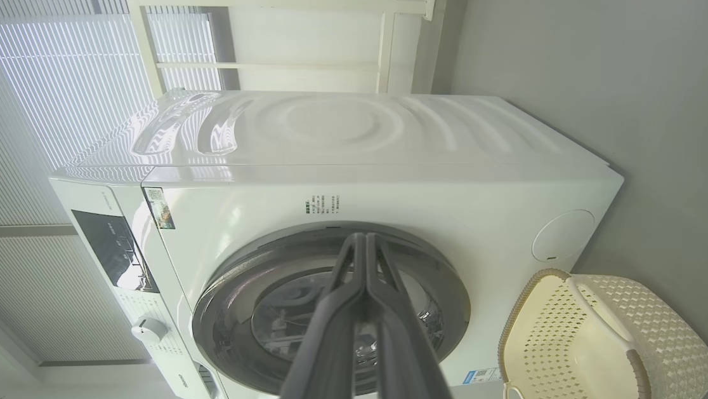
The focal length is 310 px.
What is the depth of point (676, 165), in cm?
40.4
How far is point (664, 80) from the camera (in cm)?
41.4
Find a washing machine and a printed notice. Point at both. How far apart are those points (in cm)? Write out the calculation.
Washing machine: at (217, 197), depth ≈ 41.0 cm
Printed notice: at (321, 204), depth ≈ 42.1 cm
Gap across the image ≈ 13.6 cm
Depth gap = 42.1 - 41.0 = 1.1 cm
Straight-line distance = √(gap across the image² + depth gap²) = √(13.6² + 1.1²) = 13.6 cm
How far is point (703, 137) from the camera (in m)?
0.370
